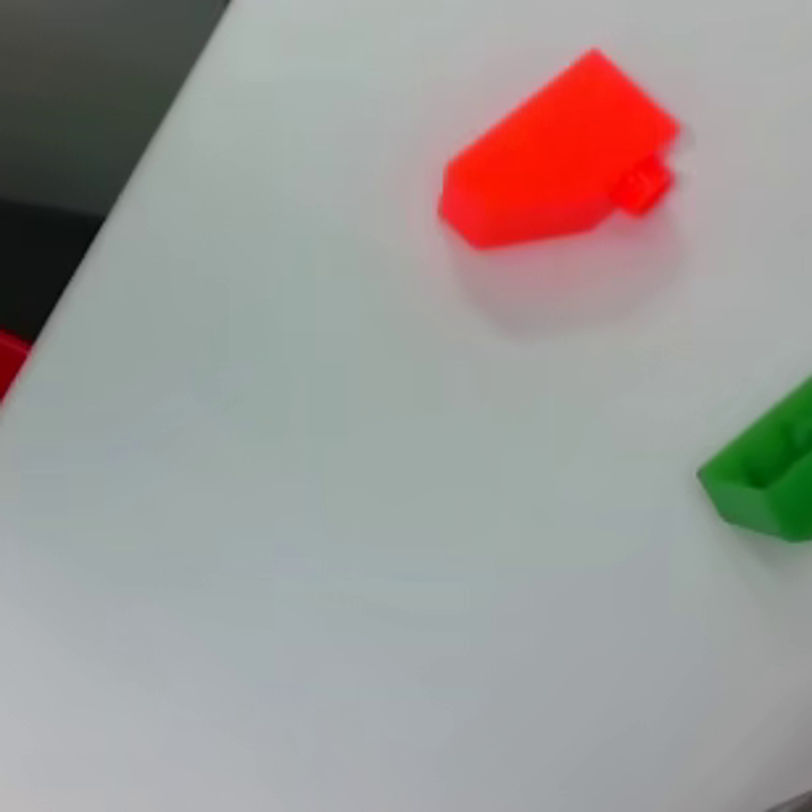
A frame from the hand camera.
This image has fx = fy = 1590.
Prompt: For a two-finger grasp, how wide is the red block? Answer in cm. Return JSON.
Response: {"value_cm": 2.1}

Prompt: Guess the length of the red block. Answer in cm. Return JSON.
Response: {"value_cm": 3.5}

